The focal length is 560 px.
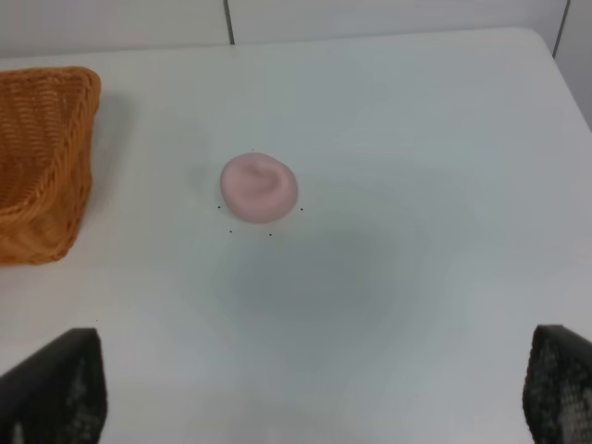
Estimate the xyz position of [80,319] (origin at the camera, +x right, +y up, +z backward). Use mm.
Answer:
(-167, -74, -437)

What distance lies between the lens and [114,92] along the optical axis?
0.614m

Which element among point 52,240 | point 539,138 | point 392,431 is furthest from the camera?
point 539,138

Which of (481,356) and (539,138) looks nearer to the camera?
(481,356)

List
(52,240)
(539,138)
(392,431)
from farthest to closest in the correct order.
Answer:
(539,138)
(52,240)
(392,431)

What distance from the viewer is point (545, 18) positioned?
2.215 ft

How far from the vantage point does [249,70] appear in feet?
2.091

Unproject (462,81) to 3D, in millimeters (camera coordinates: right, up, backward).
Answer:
(178, 153, -615)

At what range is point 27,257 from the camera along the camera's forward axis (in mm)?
454

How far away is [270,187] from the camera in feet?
1.599

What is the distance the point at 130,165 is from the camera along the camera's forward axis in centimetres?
54.4

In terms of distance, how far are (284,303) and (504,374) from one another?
6.55 inches

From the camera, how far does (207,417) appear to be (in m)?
0.383

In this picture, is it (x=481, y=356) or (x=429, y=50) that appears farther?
(x=429, y=50)

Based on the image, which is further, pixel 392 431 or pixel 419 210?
pixel 419 210

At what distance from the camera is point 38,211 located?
400mm

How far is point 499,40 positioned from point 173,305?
48.8 cm

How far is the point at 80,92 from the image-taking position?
19.83 inches

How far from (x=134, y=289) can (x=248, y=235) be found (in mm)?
103

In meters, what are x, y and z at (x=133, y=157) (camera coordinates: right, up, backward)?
(-0.160, 0.063, -0.550)

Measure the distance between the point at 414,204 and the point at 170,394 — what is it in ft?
0.851

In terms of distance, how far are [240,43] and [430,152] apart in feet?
0.942

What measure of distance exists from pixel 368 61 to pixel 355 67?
2.0cm
